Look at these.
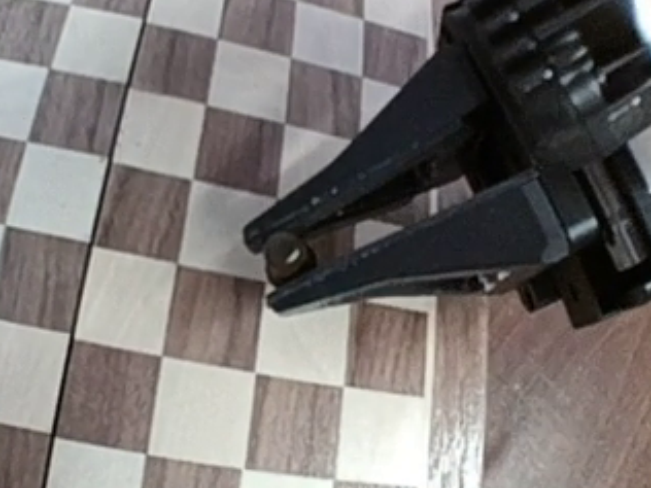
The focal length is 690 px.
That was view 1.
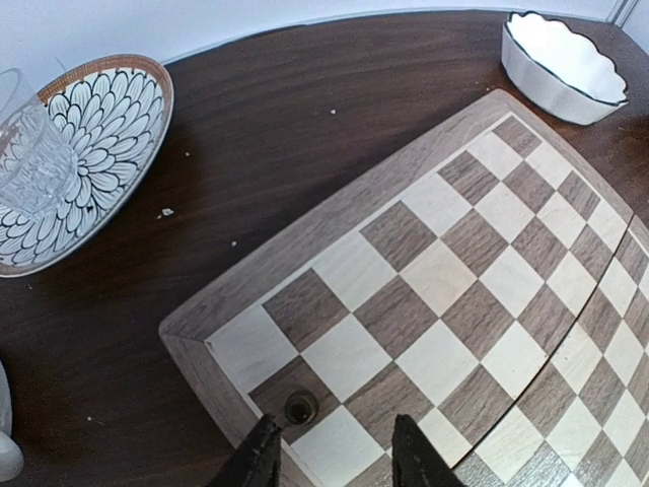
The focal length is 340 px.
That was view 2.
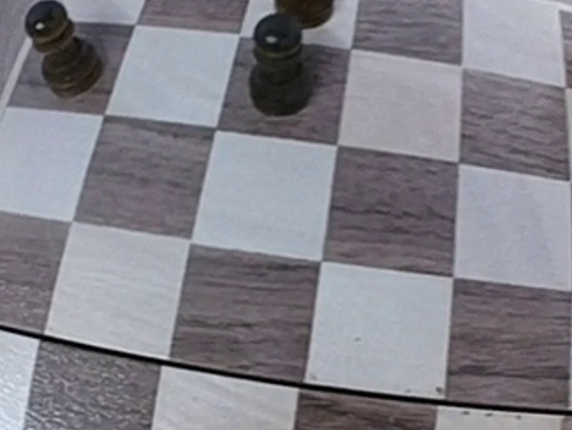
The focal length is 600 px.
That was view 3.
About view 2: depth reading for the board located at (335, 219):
17.7 cm
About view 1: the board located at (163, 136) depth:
23.1 cm
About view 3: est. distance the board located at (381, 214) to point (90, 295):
7.1 cm
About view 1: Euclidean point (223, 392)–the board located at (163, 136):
8.9 cm
